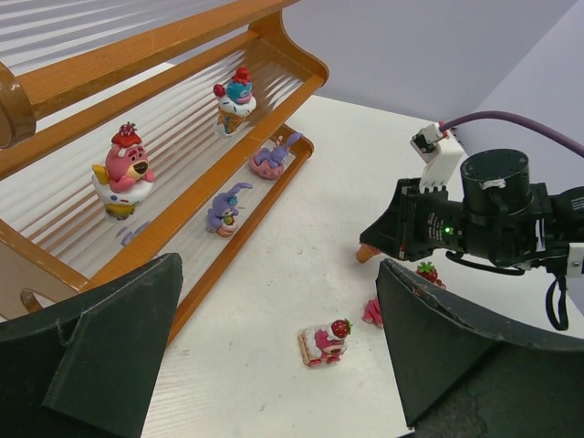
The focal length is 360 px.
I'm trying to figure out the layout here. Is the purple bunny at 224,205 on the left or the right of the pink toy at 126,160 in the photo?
Right

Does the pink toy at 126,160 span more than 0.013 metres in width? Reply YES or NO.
YES

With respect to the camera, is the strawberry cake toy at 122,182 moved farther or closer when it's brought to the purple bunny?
Farther

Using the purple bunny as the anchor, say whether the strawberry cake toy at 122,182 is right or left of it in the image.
Left

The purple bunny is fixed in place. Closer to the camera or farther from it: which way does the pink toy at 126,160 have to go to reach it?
Farther

